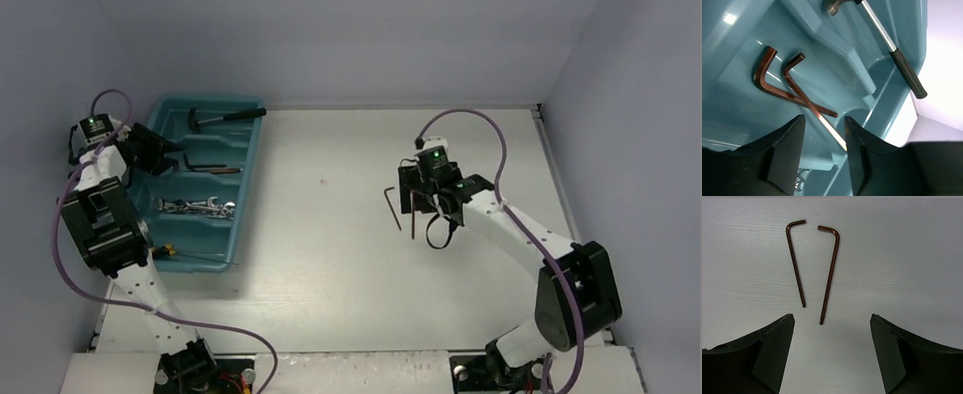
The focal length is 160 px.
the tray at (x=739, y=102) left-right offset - 3 inches left
